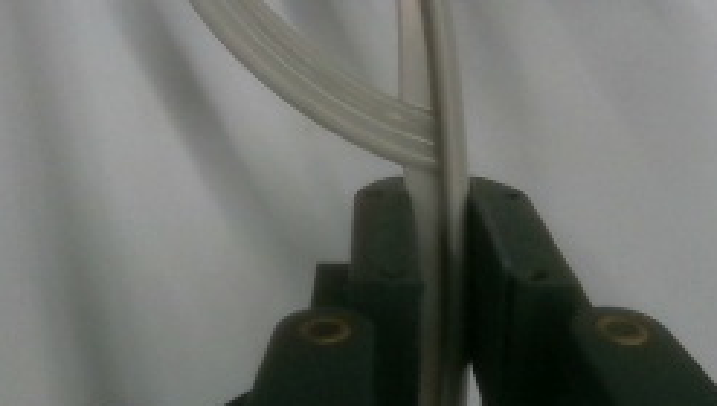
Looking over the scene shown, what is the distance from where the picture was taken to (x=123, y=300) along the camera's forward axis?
133mm

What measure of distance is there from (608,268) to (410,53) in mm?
86

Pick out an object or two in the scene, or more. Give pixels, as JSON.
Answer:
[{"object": "thin hanger", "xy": [422, 13]}]

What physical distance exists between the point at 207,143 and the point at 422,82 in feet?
0.225

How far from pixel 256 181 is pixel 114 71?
0.040 meters

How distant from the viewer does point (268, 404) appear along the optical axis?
0.057 metres

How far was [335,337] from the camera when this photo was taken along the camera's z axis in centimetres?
6.6

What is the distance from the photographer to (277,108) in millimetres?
144

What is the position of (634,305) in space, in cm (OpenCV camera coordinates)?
(6.5, 2.4, 14.6)

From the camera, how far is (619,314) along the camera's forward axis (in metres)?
0.070

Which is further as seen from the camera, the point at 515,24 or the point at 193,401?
the point at 515,24

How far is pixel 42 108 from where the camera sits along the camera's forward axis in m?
0.138

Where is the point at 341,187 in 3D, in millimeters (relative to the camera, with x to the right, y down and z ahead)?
(-4, -4, 143)

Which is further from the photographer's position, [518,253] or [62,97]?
[62,97]

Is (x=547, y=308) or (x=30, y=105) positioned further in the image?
(x=30, y=105)

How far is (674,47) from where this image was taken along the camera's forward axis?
16.0 centimetres

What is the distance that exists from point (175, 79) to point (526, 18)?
86 mm

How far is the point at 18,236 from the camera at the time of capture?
0.133 metres
